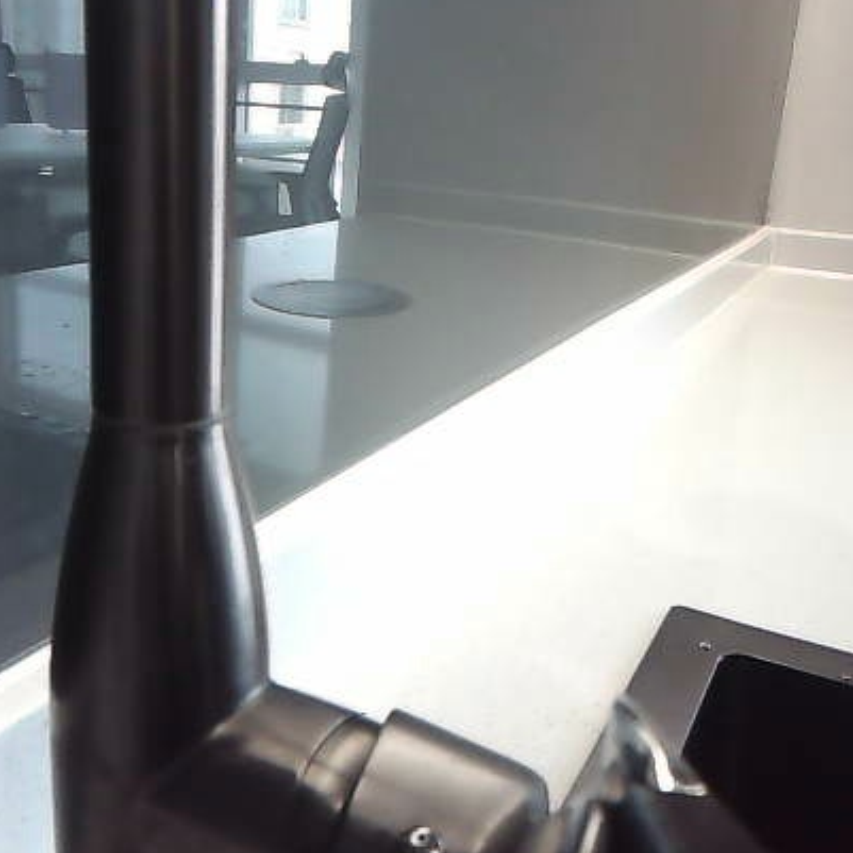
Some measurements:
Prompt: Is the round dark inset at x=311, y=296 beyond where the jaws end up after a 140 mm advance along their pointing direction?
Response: Yes

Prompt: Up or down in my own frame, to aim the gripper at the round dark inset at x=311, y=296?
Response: Down

